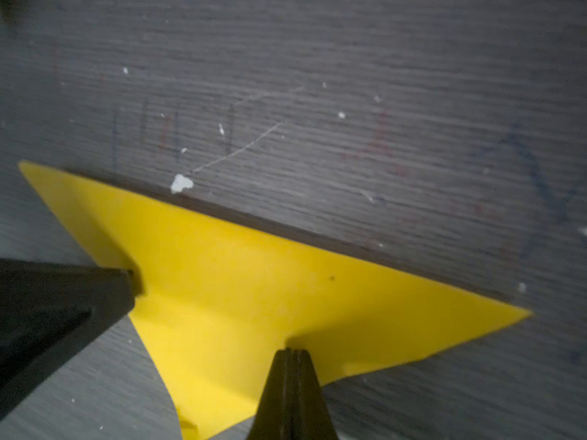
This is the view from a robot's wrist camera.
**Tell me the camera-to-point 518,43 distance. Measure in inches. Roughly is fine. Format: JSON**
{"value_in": 3}

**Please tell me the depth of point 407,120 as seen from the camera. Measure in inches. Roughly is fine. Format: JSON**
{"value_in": 3}

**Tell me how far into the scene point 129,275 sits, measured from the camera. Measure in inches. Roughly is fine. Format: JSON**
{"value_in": 4}

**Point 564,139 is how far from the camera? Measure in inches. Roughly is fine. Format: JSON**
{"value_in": 3}

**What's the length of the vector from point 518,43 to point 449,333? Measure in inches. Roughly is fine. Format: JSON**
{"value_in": 3}

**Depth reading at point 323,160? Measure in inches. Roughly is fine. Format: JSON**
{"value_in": 3}

